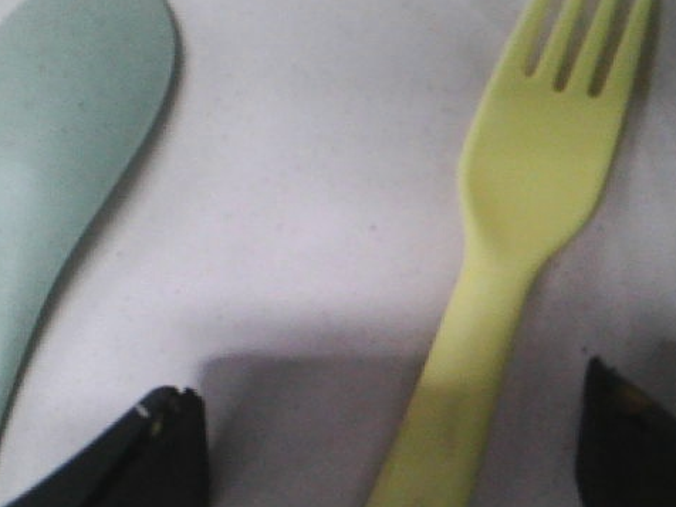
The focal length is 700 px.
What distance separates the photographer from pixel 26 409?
14.4cm

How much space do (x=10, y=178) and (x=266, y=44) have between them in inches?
2.12

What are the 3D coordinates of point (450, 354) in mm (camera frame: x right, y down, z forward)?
(21, 18, 127)

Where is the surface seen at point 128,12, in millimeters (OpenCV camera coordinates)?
(-39, -45, 132)

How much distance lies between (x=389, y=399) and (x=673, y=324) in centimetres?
5.4

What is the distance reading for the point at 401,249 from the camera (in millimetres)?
137

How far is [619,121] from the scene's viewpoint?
12.3cm

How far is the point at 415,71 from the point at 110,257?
0.233 feet

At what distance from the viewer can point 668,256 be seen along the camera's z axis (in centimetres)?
12.5

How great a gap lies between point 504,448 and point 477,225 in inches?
1.66

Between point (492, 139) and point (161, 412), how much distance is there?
74 millimetres

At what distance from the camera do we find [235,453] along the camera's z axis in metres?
0.139

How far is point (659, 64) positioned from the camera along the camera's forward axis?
0.120 meters

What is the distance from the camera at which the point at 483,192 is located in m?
0.127

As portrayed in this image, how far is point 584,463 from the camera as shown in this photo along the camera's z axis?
0.373 feet

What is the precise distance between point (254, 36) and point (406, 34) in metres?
0.030

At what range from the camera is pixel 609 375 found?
0.368 ft

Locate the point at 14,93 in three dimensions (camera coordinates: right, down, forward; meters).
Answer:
(-0.059, -0.029, 0.131)
